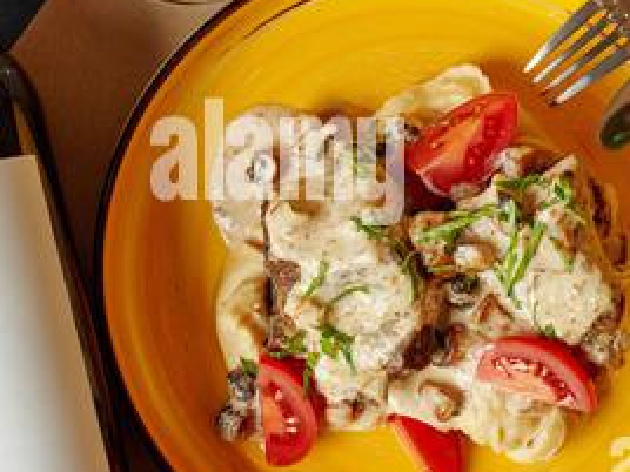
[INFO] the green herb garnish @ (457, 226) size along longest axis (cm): 3.6
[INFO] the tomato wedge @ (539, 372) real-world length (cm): 4.9
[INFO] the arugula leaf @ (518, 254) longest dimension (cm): 3.2
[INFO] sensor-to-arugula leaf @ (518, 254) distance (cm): 82.3
